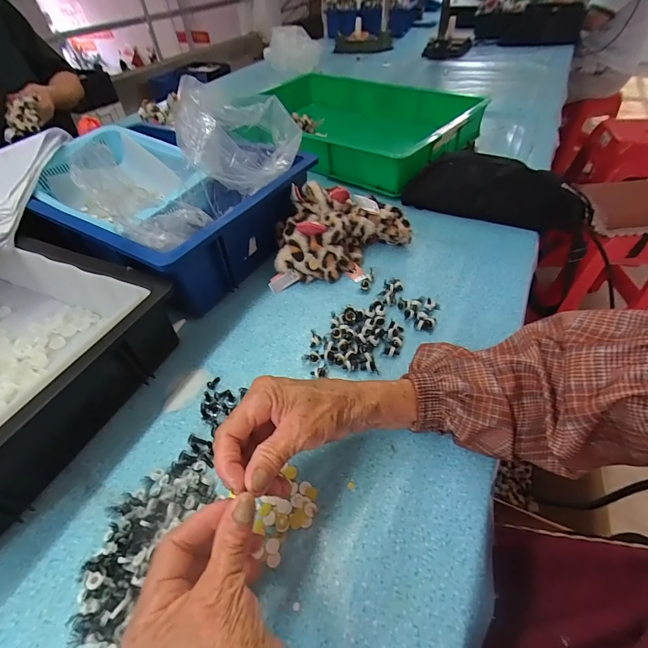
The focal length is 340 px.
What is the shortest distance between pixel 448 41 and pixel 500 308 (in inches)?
61.76

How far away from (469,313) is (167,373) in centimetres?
38.2

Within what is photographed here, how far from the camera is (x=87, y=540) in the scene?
0.945ft

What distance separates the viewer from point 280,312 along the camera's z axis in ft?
1.501

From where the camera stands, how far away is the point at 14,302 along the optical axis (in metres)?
0.495

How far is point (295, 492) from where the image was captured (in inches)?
11.79

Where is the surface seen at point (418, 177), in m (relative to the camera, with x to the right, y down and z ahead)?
(0.161, -0.251, 0.577)

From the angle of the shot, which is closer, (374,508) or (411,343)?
(374,508)

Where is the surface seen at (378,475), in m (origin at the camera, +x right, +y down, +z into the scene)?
(0.049, 0.136, 0.301)

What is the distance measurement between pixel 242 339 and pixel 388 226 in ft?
0.889

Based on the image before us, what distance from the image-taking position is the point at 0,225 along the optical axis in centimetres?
44.6

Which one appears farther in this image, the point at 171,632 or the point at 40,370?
the point at 40,370

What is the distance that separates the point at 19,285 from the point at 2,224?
11.2cm

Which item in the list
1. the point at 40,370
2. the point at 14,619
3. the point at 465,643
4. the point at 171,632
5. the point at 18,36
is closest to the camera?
the point at 171,632

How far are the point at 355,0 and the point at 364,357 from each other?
2376mm

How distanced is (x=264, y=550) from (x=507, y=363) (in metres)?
0.256

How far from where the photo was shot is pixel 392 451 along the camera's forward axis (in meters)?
0.314

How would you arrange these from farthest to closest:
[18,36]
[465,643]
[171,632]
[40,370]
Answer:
[18,36]
[40,370]
[465,643]
[171,632]

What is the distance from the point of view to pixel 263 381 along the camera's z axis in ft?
0.855

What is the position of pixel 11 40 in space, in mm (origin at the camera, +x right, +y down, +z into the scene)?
(-901, -818, 972)

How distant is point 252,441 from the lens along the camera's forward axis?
0.268 metres

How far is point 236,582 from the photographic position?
19.1 cm

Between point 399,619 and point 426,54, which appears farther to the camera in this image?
point 426,54
